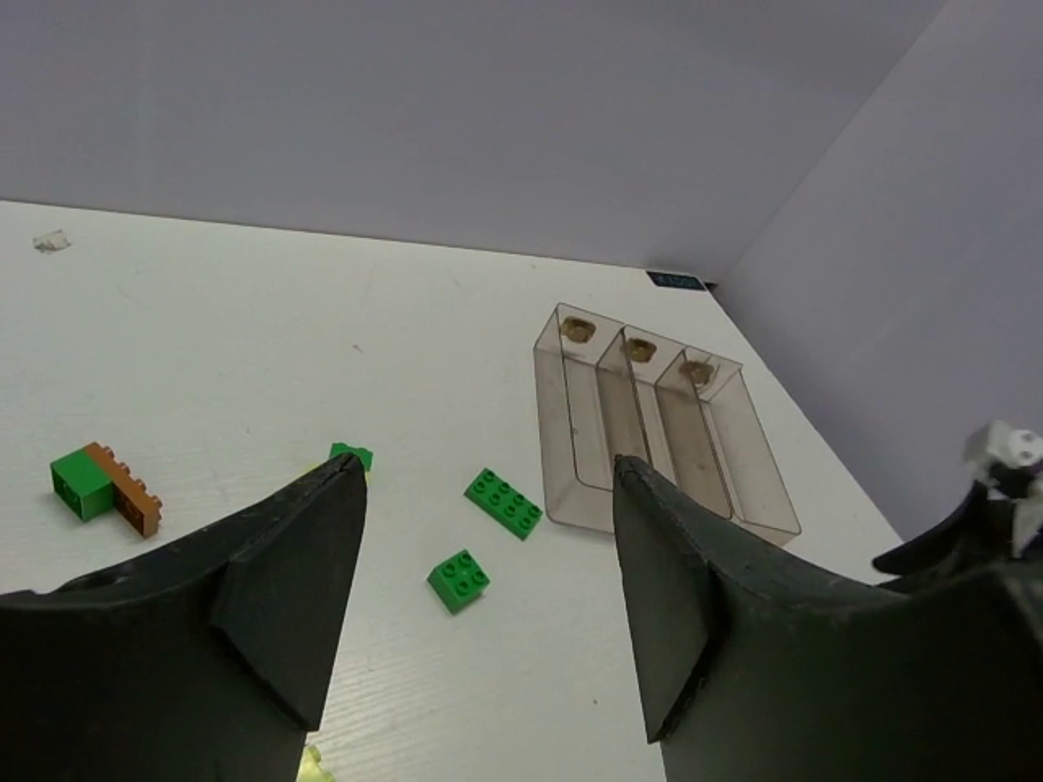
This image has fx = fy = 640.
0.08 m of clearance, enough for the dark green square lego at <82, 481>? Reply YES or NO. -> YES
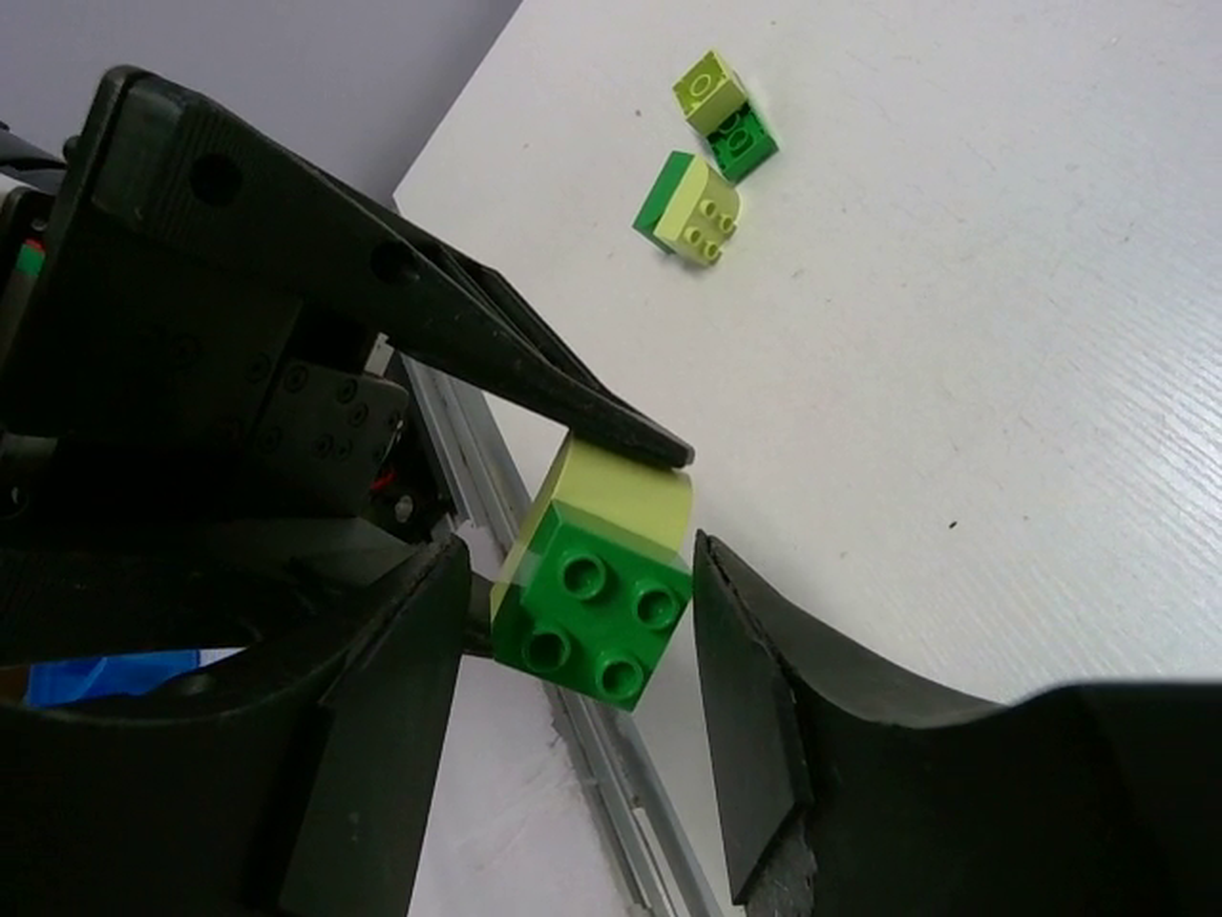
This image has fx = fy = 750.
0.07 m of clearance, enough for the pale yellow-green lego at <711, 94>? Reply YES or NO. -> YES
